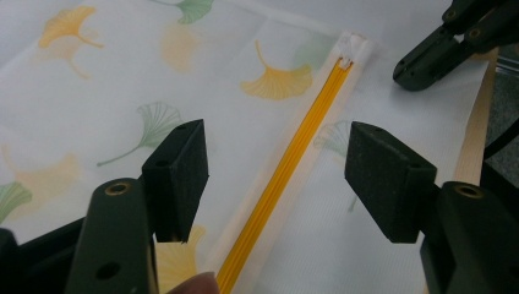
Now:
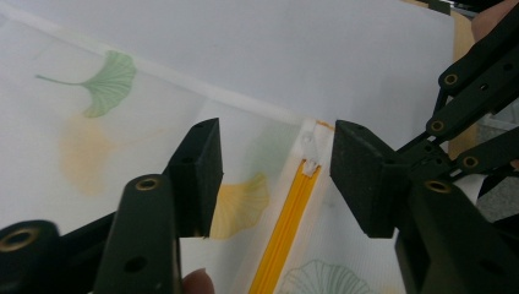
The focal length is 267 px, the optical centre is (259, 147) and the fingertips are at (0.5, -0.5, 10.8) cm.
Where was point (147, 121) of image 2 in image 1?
[222, 30]
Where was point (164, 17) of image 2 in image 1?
out of view
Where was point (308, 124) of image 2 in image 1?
[346, 33]
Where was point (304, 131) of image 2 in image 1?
[342, 37]
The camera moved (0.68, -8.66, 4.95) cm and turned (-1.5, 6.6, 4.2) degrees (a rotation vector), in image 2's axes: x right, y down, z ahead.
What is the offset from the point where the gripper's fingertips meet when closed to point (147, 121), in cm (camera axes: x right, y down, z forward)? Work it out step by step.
Match in image 1: (222, 30)
Lens distortion: small
With the camera's turn undone = (222, 30) rotated by (1.5, -6.6, -4.2) degrees = (180, 23)
Disparity in y = 23 - 121 = -98 px
Pixels from centre = 23 - 147 = -124 px
Depth = (focal length * move down - pixels from centre * move ahead) / disparity = (267 * (-8.66) - (-124) * 4.95) / (-98) = (-2312.22 - (-613.8)) / (-98) = -1698.42 / (-98) = 17.3 cm
Right of the camera = (x - centre x) * depth / focal length = (147 - 259) * 17.3 / 267 = -7.3 cm
Down from the camera = (y - centre y) * depth / focal length = (121 - 147) * 17.3 / 267 = -1.7 cm
From the fingertips = (right, down, depth) - fingertips = (-7.3, -1.7, 17.3) - (0.5, -0.5, 10.8) = (-7.8, -1.2, 6.5) cm
Would closing now pinch that exact spot? no
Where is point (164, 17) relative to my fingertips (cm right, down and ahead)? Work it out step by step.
Match in image 1: out of view, so can't triangulate
Depth ~ 20.9 cm
Right of the camera = (x - centre x) * depth / focal length = (164 - 259) * 20.9 / 267 = -7.4 cm
Down from the camera = (y - centre y) * depth / focal length = (17 - 147) * 20.9 / 267 = -10.2 cm
From the fingertips = (right, down, depth) - fingertips = (-7.4, -10.2, 20.9) - (0.5, -0.5, 10.8) = (-7.9, -9.7, 10.1) cm
Would closing now pinch that exact spot? no
